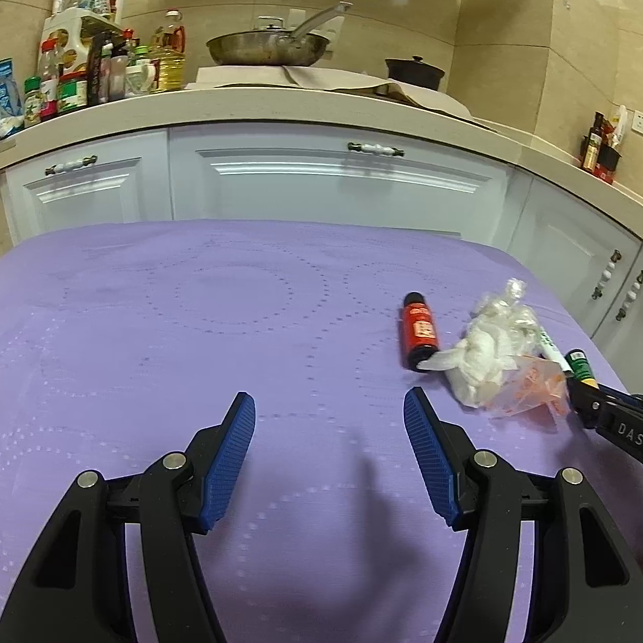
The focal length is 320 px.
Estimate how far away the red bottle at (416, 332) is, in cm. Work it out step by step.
Physical span ≈ 2.6 cm
Edge pixels: (399, 333), (436, 331)
Span in the image = √((436 − 399)² + (333 − 331)²) = 37 px
Distance from the camera = focal length × physical span / span in the image = 320 × 2.6 / 37 = 22.5 cm
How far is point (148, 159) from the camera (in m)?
0.438
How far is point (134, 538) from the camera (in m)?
0.098
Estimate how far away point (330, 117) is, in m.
0.478
